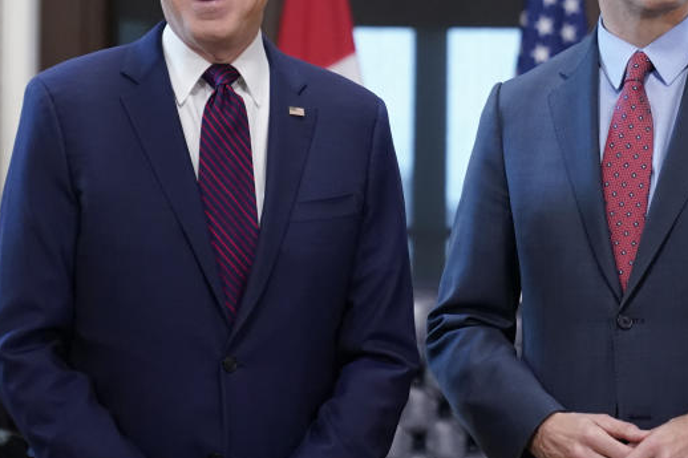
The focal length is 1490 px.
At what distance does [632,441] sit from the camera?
1.86 m

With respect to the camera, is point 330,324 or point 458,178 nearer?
point 330,324

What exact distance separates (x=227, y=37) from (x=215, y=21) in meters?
0.03

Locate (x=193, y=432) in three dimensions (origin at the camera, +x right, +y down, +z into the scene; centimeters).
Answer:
(-19, 26, 193)

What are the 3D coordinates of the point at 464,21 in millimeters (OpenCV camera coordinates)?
(493, -851, 6102)

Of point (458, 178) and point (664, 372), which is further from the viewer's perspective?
point (458, 178)

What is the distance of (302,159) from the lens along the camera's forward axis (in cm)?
200

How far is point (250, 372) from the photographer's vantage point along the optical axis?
193 centimetres

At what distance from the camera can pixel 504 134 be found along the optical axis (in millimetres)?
2120

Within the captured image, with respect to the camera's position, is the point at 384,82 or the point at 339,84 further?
the point at 384,82

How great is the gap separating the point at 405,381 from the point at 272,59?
1.59ft

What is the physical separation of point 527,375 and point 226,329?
0.40 meters

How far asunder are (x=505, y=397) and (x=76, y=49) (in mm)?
3791

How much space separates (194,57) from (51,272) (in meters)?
0.35

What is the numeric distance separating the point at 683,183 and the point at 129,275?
0.73 m

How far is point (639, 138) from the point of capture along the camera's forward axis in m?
2.00

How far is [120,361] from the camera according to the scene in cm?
194

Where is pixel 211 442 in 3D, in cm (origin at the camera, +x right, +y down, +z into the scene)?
(-17, 27, 192)

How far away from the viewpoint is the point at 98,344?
1945 millimetres

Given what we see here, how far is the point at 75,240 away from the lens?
1958mm

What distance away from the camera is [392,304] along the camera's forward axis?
78.9 inches
